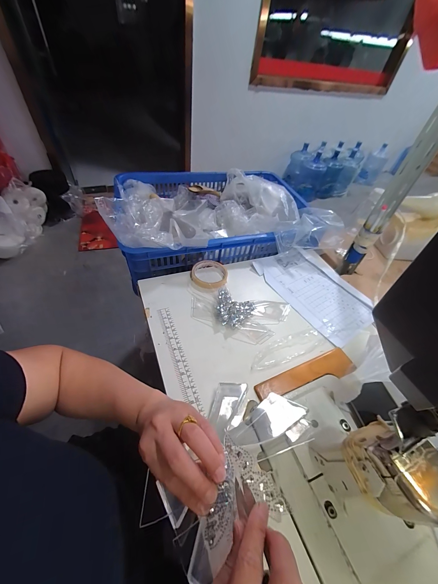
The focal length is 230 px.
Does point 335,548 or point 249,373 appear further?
point 249,373

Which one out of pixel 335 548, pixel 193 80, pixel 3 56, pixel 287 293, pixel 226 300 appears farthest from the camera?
pixel 193 80

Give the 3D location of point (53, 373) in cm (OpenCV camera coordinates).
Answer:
(-22.2, 11.0, 31.2)

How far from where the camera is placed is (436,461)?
0.199 m

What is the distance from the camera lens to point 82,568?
0.187m

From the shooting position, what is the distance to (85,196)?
1.979 meters

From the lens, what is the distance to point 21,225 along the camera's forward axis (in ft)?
4.928

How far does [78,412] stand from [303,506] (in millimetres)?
332

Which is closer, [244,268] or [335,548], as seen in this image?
[335,548]

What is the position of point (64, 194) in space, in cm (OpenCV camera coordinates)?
(-118.3, -74.9, 177.8)

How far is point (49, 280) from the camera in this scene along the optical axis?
4.869 ft

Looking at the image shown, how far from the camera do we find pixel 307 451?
13.35 inches

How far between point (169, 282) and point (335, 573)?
1.716 ft

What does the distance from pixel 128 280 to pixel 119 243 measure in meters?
1.090

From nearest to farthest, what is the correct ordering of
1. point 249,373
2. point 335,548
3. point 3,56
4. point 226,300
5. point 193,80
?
point 335,548, point 249,373, point 226,300, point 3,56, point 193,80

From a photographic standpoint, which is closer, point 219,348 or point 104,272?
point 219,348

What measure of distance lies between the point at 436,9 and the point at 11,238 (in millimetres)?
1990

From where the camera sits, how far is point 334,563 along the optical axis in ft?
0.922

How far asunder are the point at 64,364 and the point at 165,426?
7.61 inches

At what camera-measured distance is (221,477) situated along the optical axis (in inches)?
8.28

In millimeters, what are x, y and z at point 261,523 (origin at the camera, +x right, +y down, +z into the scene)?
(35, 193, 193)

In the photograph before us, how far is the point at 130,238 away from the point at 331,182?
257.4 centimetres

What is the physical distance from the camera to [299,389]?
407 millimetres
